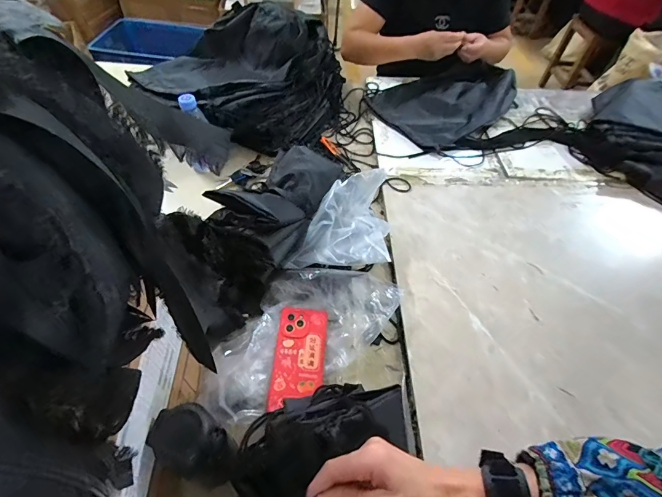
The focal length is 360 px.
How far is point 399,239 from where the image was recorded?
70.6 centimetres

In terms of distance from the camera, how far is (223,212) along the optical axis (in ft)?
1.89

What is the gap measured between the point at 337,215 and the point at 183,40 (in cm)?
177.2

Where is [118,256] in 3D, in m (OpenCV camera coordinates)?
(-0.105, 0.004, 0.179)

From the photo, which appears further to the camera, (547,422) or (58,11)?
(58,11)

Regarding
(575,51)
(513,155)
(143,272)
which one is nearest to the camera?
(143,272)

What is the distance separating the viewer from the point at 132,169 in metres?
0.22

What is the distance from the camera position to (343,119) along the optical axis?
94.6 centimetres

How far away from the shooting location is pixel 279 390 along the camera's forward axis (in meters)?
0.52

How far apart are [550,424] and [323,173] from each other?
548 millimetres

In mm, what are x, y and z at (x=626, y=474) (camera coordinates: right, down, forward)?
(228, 175, 279)

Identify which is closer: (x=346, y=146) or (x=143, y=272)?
(x=143, y=272)

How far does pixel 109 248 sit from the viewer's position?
0.17 metres

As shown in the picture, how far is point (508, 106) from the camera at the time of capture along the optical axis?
0.96m

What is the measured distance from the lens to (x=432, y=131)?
34.97 inches

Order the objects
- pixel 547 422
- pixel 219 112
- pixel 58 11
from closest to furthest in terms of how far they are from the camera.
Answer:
pixel 547 422, pixel 219 112, pixel 58 11

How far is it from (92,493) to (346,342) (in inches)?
16.85

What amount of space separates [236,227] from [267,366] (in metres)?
0.22

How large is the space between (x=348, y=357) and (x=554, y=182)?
2.103ft

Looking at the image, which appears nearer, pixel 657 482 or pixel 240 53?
pixel 657 482

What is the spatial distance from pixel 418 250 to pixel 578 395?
0.34m

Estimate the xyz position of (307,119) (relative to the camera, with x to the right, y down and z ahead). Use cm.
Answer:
(-5.7, -31.8, 89.0)

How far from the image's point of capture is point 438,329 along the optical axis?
0.60 m
